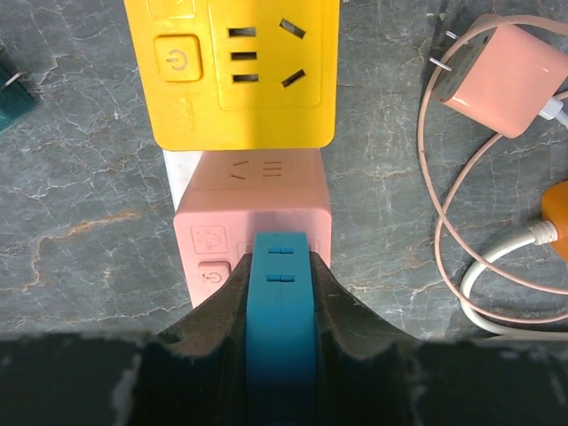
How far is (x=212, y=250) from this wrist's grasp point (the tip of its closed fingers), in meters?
0.028

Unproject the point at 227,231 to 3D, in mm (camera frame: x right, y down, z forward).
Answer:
(-21, 7, 146)

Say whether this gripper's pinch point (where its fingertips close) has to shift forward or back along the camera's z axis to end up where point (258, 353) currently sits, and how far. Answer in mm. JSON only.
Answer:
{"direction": "back", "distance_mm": 58}

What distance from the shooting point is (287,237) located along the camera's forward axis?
0.419 feet

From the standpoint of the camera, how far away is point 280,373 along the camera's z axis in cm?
9.0

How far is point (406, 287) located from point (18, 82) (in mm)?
269

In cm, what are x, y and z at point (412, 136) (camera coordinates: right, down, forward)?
(7.2, -4.3, 21.5)

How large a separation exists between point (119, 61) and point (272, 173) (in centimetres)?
10.6

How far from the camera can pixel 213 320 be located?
0.085 metres

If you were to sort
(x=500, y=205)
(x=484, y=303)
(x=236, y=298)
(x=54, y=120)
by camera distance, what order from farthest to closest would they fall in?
(x=484, y=303), (x=500, y=205), (x=54, y=120), (x=236, y=298)

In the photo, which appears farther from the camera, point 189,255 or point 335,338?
point 189,255

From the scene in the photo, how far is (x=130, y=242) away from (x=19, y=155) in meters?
0.082

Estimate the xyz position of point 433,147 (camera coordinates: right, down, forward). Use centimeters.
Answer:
(8.5, -3.7, 21.8)

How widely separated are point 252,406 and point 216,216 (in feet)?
0.236

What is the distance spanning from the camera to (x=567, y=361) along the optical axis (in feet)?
0.109

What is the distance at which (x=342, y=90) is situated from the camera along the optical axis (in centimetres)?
20.2

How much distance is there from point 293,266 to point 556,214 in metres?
0.191

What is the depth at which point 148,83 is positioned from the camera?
11.5cm

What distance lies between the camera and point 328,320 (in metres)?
0.085

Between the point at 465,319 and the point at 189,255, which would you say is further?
the point at 465,319

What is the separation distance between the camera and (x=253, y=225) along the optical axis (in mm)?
145

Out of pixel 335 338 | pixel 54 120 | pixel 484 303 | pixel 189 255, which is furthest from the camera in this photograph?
pixel 484 303

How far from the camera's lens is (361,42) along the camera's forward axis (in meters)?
0.189

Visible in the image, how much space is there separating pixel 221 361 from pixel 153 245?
207 millimetres

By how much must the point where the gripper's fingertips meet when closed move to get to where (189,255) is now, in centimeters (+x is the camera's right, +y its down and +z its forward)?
(-3.7, -0.2, 0.2)

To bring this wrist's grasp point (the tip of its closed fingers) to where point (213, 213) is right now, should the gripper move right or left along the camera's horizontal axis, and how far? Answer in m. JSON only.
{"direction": "left", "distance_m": 0.026}

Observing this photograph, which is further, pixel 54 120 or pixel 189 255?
pixel 54 120
